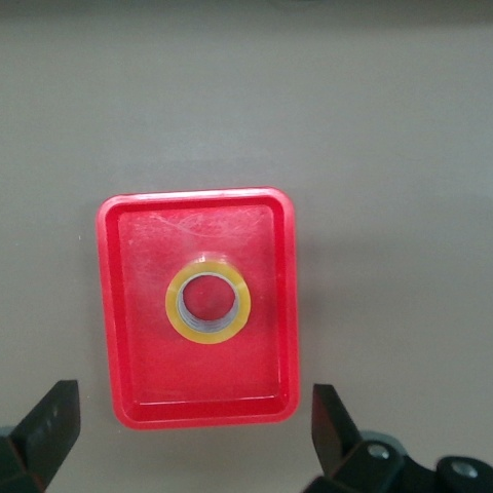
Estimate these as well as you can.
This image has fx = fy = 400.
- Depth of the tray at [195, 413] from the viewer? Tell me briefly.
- Roughly 57.0 cm.
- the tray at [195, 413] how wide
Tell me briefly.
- Maybe 26.4 cm.
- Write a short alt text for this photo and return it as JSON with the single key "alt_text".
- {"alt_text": "A roll of yellowish tape lying in a red rectangular tray on a plain grey surface, with dark gripper fingers at the bottom corners."}
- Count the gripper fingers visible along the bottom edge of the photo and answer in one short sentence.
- There are two gripper fingers visible.
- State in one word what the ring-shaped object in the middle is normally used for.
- Sticking
